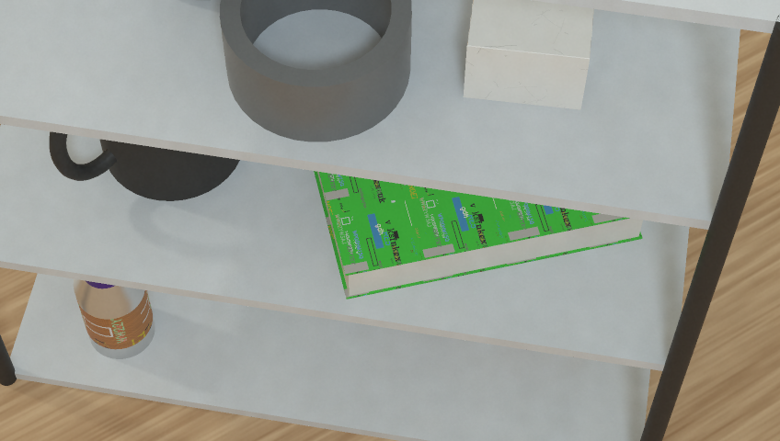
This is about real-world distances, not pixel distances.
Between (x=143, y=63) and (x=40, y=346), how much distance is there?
1.107 feet

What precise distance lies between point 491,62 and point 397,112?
0.189ft

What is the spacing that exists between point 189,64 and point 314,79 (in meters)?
0.094

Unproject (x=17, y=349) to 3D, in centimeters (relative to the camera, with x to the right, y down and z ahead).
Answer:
(-25.5, 8.9, 115.2)

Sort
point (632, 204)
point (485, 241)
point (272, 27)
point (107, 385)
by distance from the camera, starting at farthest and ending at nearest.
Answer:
point (107, 385) → point (485, 241) → point (272, 27) → point (632, 204)

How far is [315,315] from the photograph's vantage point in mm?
994

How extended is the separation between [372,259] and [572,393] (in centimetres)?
23.2

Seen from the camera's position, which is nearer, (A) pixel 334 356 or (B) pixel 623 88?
(B) pixel 623 88

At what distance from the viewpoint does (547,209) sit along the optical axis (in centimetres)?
99.1

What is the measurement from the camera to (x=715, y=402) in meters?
1.142

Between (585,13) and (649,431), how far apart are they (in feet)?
1.011

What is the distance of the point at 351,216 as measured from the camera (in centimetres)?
98.8

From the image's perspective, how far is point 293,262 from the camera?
1005 millimetres

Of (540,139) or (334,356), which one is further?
(334,356)

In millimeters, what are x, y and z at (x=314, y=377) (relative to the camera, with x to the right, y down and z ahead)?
(-52, 107, 1142)

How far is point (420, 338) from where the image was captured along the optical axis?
1.158 m

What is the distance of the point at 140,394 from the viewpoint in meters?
1.136

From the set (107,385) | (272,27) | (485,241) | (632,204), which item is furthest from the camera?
(107,385)

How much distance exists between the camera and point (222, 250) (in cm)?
100.9

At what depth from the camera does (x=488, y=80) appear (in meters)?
0.857

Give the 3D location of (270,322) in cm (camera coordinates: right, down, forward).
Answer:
(-8.3, 7.1, 116.4)

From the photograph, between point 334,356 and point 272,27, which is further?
point 334,356

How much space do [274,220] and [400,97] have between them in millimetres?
180
